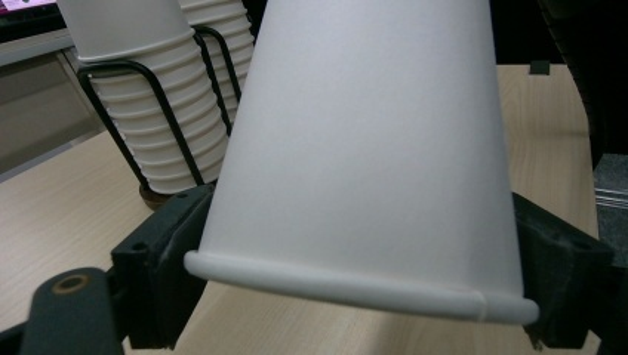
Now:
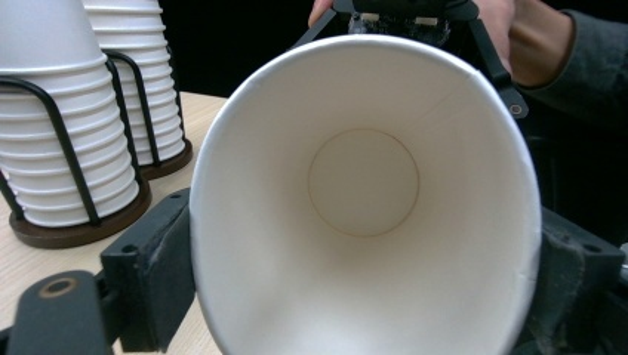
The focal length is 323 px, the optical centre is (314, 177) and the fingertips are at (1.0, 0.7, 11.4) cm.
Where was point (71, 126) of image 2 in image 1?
[173, 99]
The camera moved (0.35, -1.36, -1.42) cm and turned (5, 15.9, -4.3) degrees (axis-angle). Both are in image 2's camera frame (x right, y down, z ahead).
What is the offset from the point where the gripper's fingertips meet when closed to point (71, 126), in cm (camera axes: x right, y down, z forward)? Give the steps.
In image 1: (173, 99)
Lens distortion: small
With the camera's turn undone = (173, 99) rotated by (-5, -15.9, 4.3) degrees = (59, 102)
Parallax in y = 102 - 126 = -24 px
Pixels from centre = 102 - 177 = -75 px
Depth = (focal length * move down - pixels from centre * move ahead) / parallax = (323 * (-1.36) - (-75) * (-1.42)) / (-24) = (-439.28 - 106.5) / (-24) = -545.78 / (-24) = 22.7 cm
Right of the camera ≈ -17.2 cm
Down from the camera ≈ -3.7 cm
From the fingertips = (right, down, depth) - fingertips = (-17.2, -3.7, 22.7) - (1.0, 0.7, 11.4) = (-18.2, -4.4, 11.3) cm
Is that point where the fingertips would close? no
